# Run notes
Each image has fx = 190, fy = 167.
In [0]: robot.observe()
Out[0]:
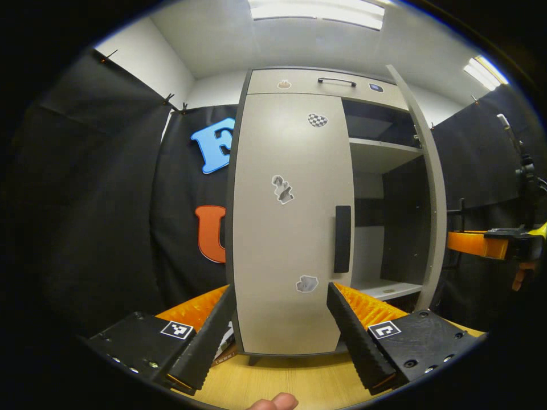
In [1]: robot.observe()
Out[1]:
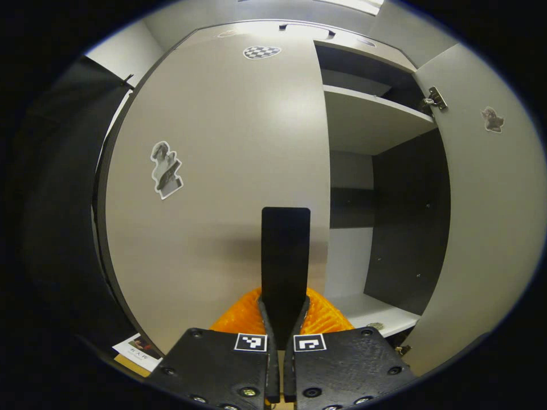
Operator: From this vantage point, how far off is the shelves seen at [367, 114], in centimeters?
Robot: 23.2 cm
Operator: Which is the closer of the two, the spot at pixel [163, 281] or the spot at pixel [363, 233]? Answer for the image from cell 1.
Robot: the spot at pixel [163, 281]
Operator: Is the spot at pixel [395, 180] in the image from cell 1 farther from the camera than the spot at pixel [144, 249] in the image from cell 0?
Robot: no
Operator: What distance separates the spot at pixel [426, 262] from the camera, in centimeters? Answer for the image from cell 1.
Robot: 23.6 cm
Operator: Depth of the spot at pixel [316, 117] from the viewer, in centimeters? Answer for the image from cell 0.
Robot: 37.0 cm
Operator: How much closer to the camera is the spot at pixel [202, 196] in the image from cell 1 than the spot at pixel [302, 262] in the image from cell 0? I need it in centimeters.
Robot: 19.2 cm
